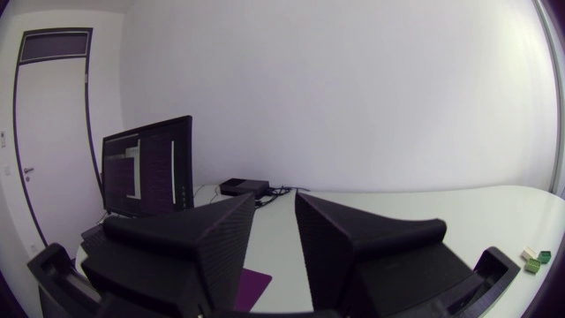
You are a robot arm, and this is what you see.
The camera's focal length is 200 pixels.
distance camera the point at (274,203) about 86.7 cm
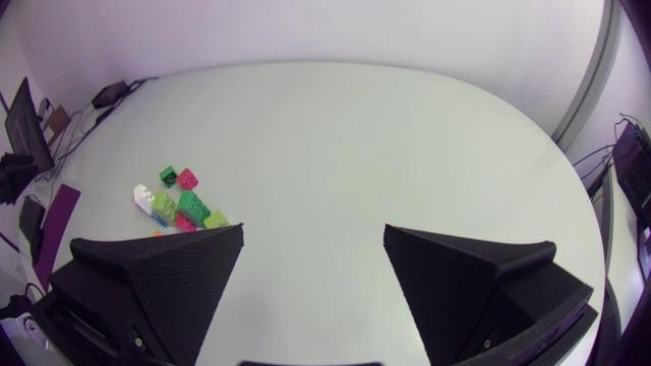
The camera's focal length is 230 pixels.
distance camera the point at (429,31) about 48.7 cm
